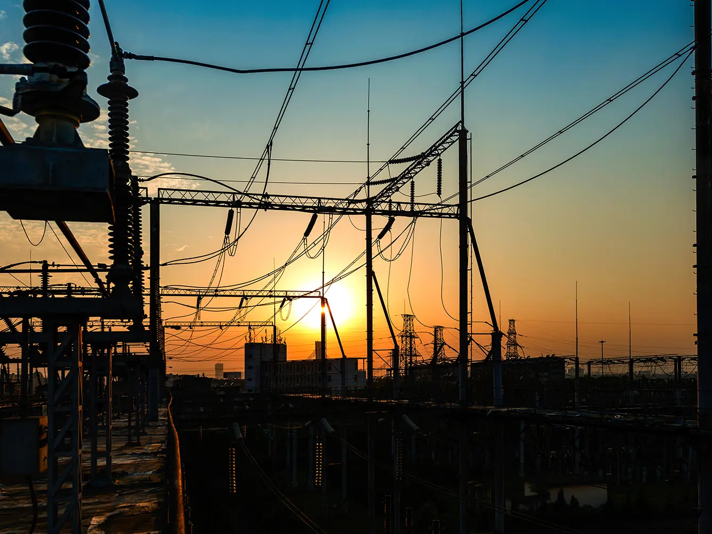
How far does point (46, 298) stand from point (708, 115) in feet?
50.3

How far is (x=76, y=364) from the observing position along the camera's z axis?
9454 millimetres

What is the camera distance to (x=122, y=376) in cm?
5382

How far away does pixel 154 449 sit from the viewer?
83.4ft

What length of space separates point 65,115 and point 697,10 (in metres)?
16.1

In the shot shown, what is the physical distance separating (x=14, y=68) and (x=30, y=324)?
17272 millimetres

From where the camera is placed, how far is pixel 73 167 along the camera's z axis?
5610 millimetres

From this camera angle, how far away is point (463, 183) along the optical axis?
26621 mm

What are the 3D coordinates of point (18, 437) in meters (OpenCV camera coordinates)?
(-3.85, 1.95, 7.73)

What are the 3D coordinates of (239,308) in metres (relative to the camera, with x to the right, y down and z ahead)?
(-8.64, 3.06, 50.20)

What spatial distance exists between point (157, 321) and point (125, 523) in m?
20.3

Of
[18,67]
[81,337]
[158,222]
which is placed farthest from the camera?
[158,222]

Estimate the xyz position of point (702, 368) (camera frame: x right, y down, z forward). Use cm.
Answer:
(807, 236, 1594)

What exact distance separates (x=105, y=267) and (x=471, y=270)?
1762 cm

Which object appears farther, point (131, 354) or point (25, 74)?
point (131, 354)

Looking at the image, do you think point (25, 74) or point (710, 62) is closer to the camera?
point (25, 74)

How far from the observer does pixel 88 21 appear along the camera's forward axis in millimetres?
6218

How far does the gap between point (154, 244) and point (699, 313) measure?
2056 cm

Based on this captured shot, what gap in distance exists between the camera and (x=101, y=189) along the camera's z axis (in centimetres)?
560

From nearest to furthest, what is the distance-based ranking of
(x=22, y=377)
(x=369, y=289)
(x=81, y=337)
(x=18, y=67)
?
(x=18, y=67) → (x=81, y=337) → (x=22, y=377) → (x=369, y=289)

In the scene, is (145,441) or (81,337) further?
(145,441)

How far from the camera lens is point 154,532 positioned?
11163 millimetres

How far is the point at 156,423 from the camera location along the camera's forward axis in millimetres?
42659
